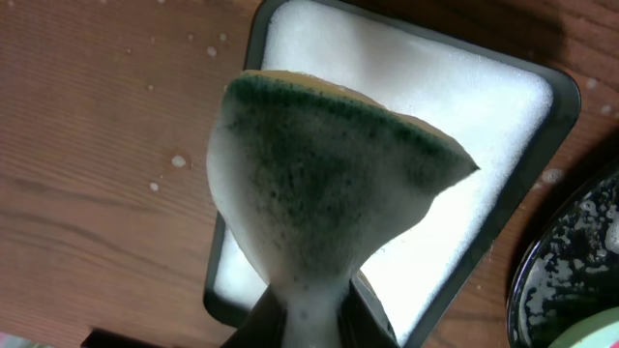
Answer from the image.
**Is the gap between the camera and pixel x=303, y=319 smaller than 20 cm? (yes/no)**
Yes

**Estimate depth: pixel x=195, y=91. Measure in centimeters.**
23.7

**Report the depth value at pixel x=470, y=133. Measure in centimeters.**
20.3

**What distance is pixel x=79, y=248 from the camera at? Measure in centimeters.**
32.3

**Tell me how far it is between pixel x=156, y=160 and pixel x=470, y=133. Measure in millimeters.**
245

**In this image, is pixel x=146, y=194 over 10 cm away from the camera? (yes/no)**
Yes

